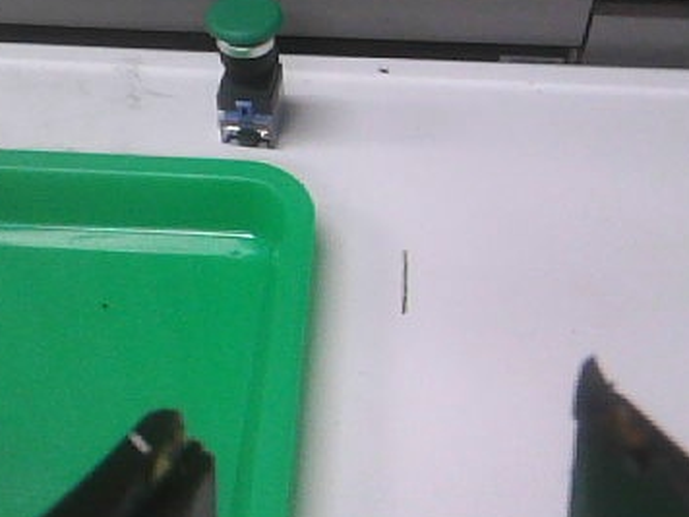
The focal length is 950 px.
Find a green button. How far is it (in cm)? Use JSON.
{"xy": [242, 20], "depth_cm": 46.6}
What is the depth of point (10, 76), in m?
0.544
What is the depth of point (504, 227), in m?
0.478
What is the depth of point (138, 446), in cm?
10.0
